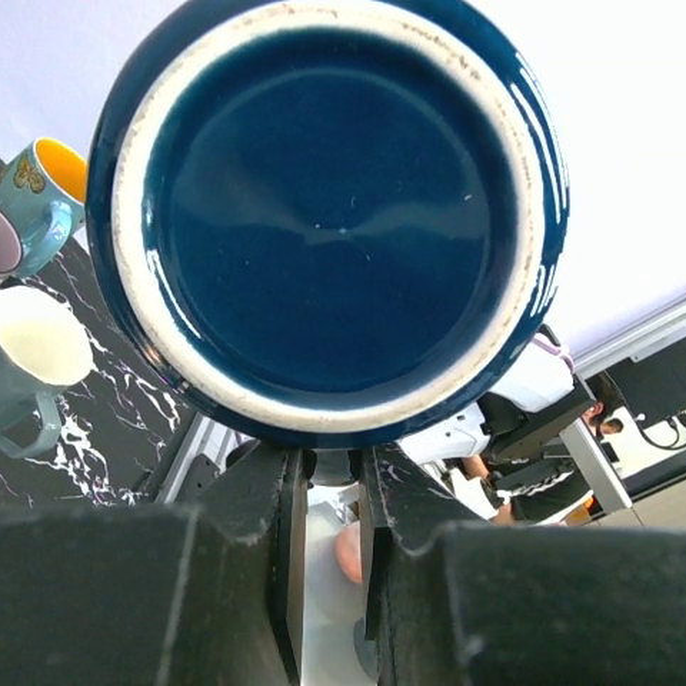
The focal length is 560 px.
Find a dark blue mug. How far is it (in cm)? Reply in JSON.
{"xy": [327, 203], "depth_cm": 9.6}
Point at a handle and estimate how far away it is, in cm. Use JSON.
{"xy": [42, 249], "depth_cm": 51.9}
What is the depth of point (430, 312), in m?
0.10
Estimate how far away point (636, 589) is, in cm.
3.1
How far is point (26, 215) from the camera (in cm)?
51.9
